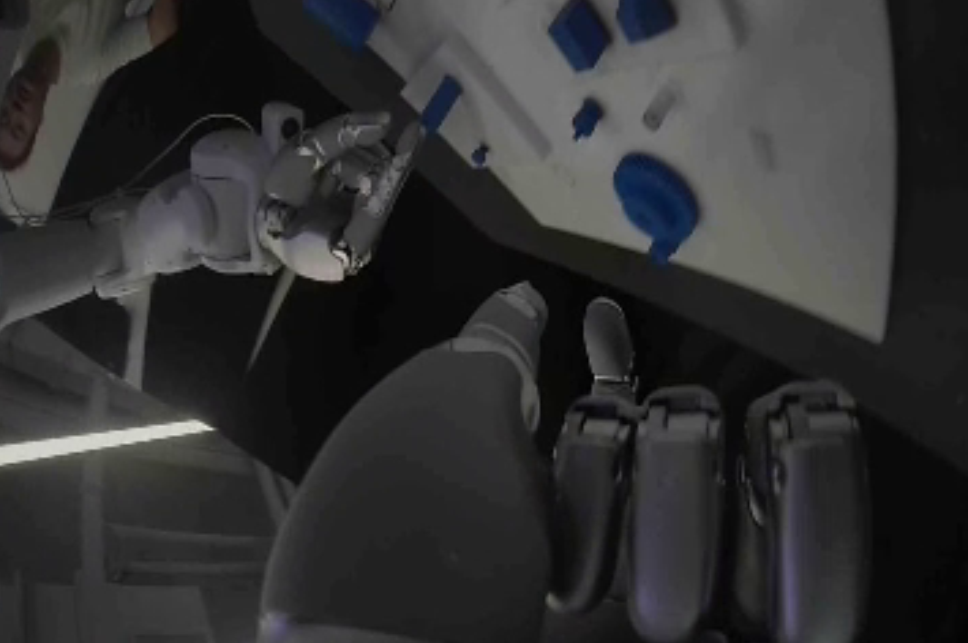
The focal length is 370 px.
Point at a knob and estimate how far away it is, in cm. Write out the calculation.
Pixel: (655, 202)
Edge pixels: (626, 155), (685, 240)
Apparent size = √((685 − 626)² + (240 − 155)²) = 103 px
Real size ≈ 6.1 cm
Distance = focal length × real size / apparent size = 370 × 6.1 / 103 = 21.9 cm
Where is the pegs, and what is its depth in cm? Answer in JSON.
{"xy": [644, 9], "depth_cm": 9.9}
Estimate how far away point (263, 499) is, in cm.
248.5
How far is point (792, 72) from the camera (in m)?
0.095
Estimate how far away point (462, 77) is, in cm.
23.0
